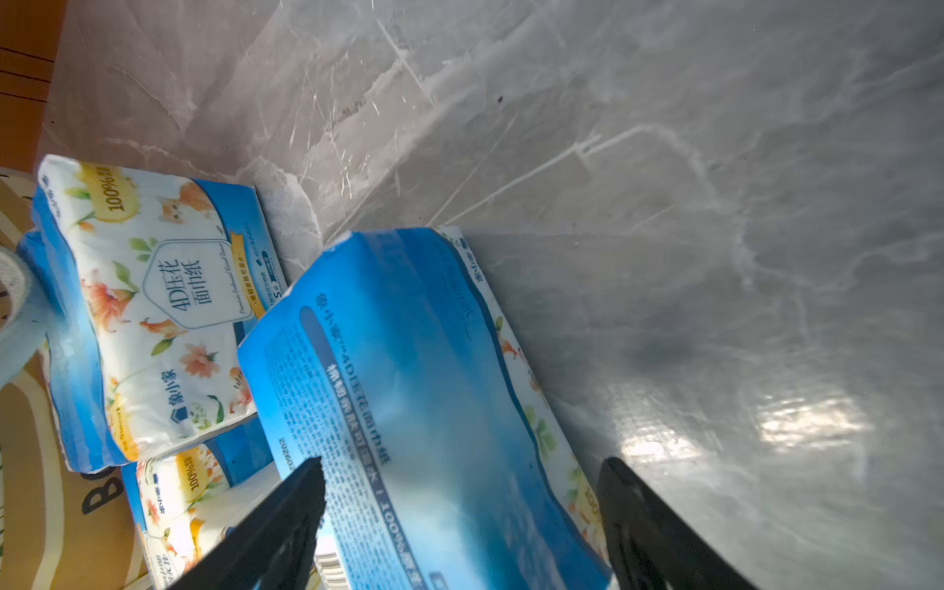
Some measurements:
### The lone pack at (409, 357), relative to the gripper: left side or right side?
Left

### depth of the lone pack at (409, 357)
0.096m

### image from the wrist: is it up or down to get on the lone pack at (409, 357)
Up

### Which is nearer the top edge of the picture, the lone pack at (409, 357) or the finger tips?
The lone pack at (409, 357)

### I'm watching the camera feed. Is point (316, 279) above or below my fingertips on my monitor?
Above

